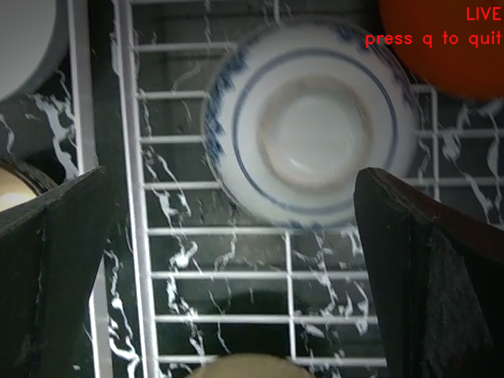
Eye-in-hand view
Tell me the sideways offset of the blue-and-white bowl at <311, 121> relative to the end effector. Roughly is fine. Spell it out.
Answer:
Right by three centimetres
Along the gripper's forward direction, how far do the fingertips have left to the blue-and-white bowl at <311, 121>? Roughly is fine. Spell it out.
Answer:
Five centimetres
